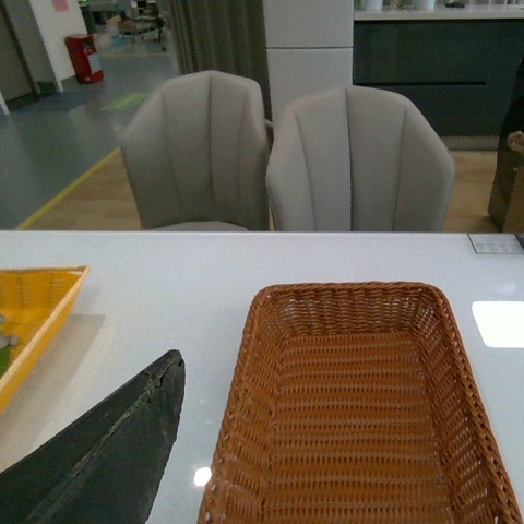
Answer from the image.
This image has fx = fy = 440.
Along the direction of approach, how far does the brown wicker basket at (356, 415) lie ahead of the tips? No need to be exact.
roughly 10 inches
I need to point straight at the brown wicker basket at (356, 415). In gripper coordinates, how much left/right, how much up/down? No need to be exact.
right by 1 inch, down by 12 inches
